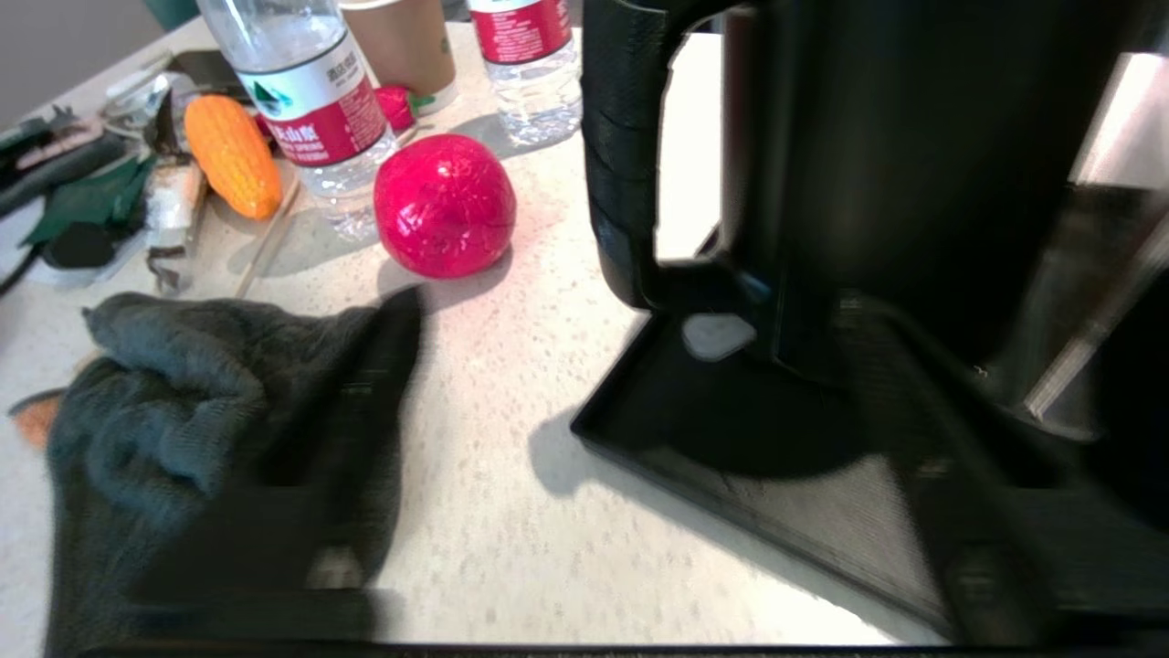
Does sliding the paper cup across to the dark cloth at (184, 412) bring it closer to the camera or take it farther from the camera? Closer
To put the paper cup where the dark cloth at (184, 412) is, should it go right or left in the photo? Left
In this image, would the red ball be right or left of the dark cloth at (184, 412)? Right
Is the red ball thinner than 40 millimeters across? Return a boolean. False
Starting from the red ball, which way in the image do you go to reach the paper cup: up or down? Up
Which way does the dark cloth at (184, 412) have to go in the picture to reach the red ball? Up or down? Up
